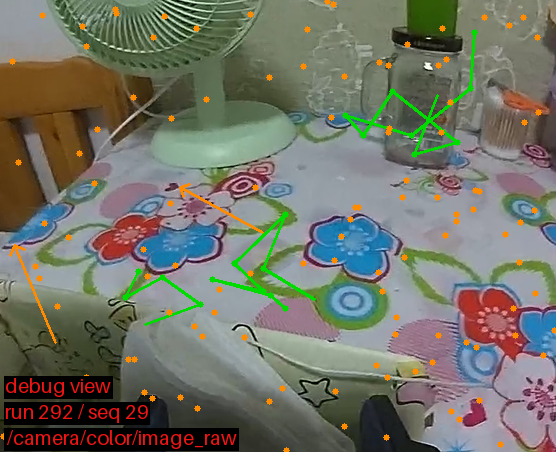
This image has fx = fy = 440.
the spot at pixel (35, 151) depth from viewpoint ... 0.736m
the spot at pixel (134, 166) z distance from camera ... 0.484m
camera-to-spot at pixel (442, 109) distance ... 0.406m
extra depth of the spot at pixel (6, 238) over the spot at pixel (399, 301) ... 0.238m
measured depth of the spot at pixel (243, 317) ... 0.281m
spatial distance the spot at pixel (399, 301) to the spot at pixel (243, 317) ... 0.106m
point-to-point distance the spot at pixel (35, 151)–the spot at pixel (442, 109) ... 0.699m
